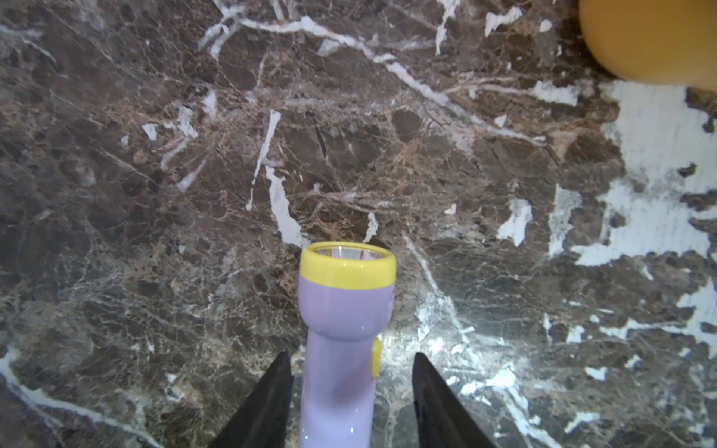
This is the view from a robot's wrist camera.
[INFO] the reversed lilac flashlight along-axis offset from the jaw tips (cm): 1.9
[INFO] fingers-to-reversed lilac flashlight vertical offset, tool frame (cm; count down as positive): -2.6
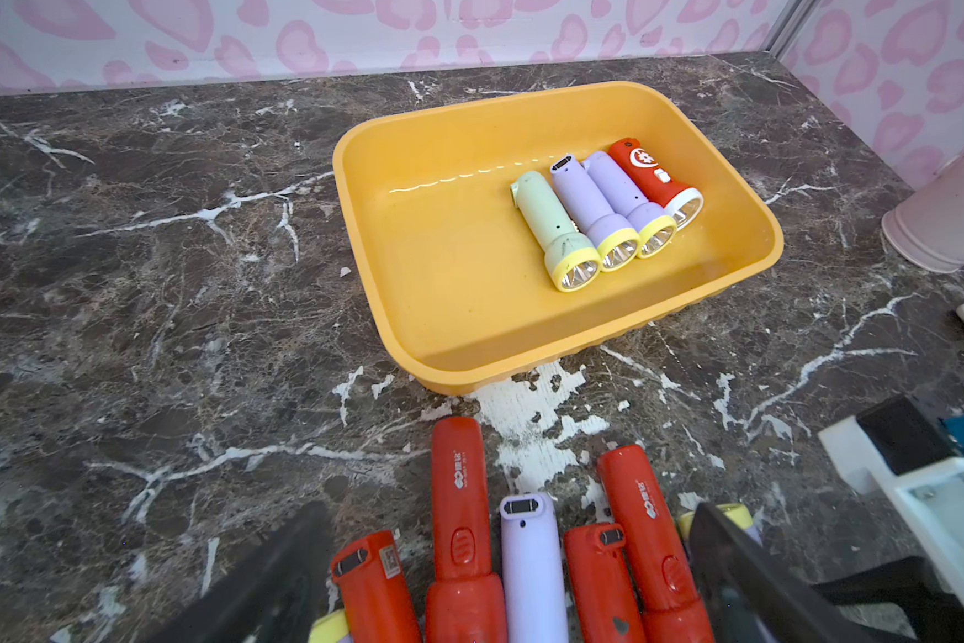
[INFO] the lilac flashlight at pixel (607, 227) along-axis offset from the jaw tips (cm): 27.1
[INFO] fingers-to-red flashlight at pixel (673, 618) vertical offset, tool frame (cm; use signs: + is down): 15.5
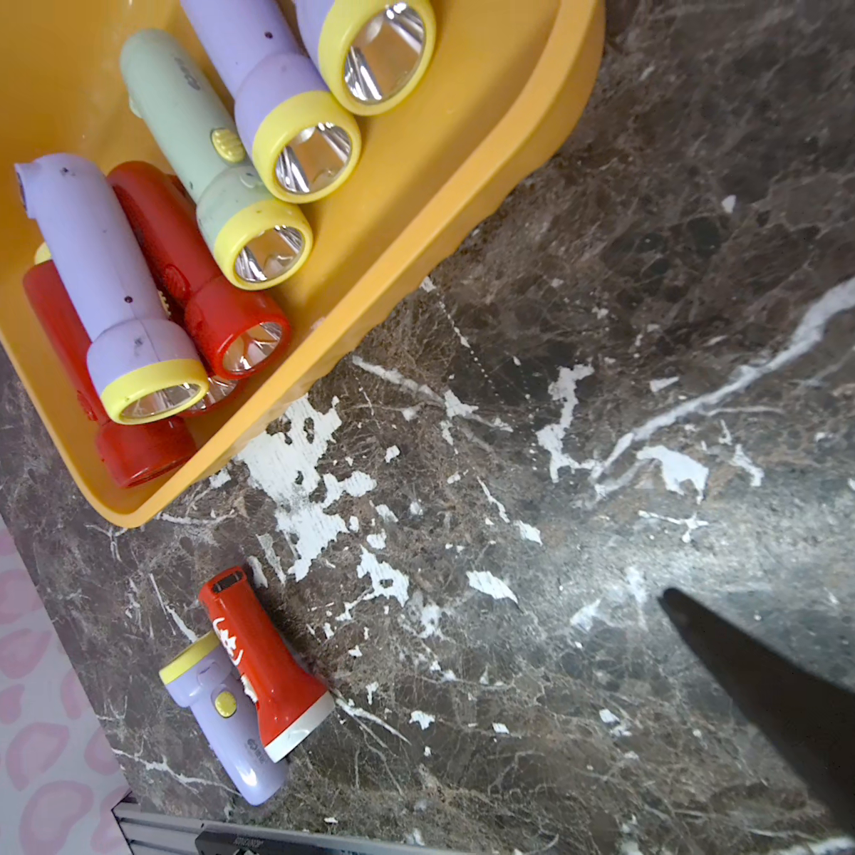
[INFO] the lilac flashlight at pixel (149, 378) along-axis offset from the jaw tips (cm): 13.0
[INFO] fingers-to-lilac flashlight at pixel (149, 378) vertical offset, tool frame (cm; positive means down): -1.3
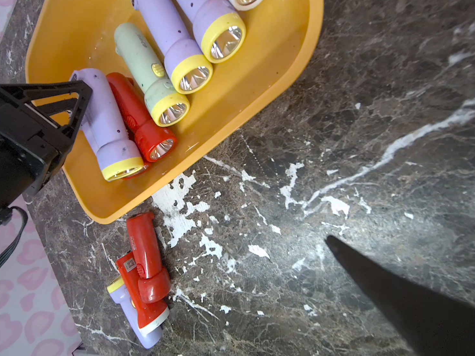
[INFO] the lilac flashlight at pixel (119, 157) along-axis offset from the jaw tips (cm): 14.2
